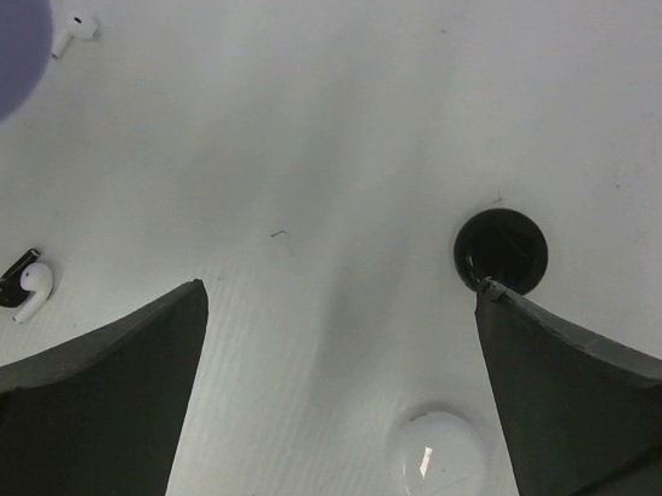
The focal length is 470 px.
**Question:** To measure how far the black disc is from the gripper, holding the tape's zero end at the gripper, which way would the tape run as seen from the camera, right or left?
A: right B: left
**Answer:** A: right

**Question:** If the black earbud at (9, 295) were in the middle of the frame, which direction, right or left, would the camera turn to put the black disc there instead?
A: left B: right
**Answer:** B: right

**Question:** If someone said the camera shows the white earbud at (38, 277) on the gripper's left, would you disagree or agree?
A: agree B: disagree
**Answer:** A: agree

